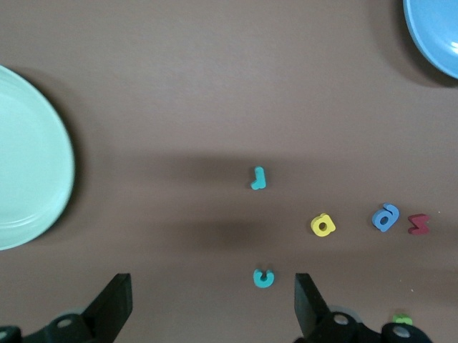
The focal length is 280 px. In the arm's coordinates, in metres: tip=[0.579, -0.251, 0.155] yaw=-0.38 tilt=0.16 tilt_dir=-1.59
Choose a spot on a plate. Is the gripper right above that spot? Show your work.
Plate: at (37, 161)
Spot straight below the gripper: (214, 195)
Gap right in the image ≈ -0.188 m
Gap up in the image ≈ 0.047 m
Image right, in the arm's axes = (cos(yaw), sin(yaw)) = (cos(-0.38), sin(-0.38)) = (0.929, -0.371)
Image up, in the arm's axes = (-sin(yaw), cos(yaw)) = (0.371, 0.929)
Move = gap right × image right + gap up × image up = -0.188 × (0.929, -0.371) + 0.047 × (0.371, 0.929) = (-0.157, 0.113) m
Target = tip + move = (0.579, -0.251) + (-0.157, 0.113) = (0.422, -0.138) m
Length of the move = √((-0.157)² + 0.113²) = 0.193 m
Lined up (within 0.02 m)? 0.193 ≥ 0.02, so no
